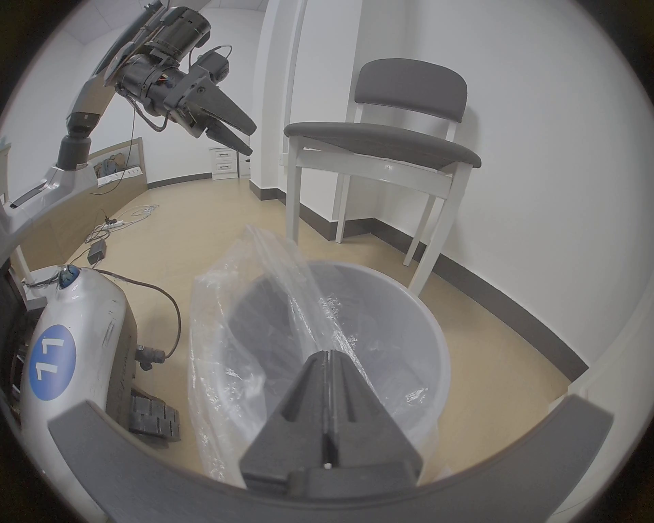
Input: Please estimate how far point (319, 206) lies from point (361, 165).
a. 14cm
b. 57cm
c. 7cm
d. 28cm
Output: b.
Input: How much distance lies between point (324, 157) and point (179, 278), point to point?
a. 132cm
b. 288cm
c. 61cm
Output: c.
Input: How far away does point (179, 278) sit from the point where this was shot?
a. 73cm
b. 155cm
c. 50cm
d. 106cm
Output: c.
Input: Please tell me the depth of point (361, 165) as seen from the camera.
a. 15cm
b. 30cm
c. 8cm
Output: b.
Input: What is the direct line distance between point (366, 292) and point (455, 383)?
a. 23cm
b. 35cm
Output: b.
